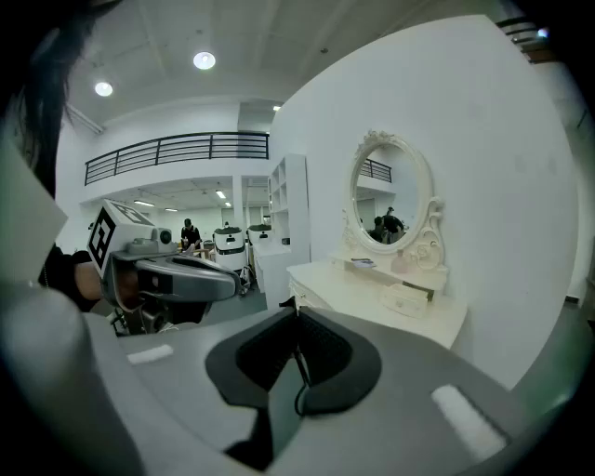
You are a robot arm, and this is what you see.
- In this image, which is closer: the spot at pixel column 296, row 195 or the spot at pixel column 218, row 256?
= spot at pixel column 296, row 195
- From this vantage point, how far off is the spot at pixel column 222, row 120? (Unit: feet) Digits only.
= 10.2
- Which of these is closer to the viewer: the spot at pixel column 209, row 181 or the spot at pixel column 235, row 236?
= spot at pixel column 235, row 236
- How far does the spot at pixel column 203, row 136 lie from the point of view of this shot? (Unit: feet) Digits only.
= 9.8
